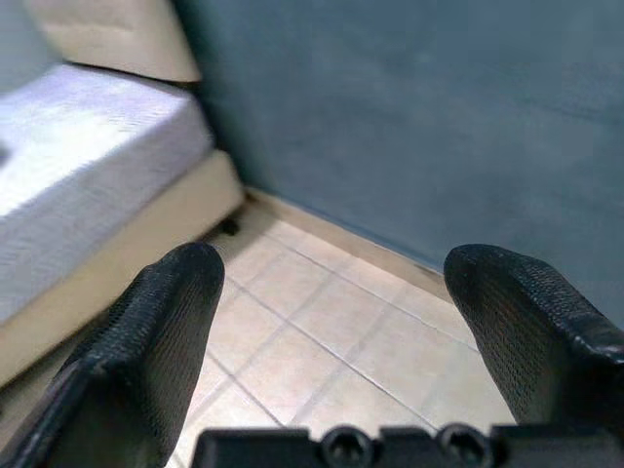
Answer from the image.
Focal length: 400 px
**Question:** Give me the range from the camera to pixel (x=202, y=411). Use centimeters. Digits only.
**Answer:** 86

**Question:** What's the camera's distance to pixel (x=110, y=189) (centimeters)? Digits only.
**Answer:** 93

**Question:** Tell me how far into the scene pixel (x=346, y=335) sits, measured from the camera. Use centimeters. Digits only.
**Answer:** 91

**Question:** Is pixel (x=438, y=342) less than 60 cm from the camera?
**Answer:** No

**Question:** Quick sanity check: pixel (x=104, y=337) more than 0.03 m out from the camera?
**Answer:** Yes

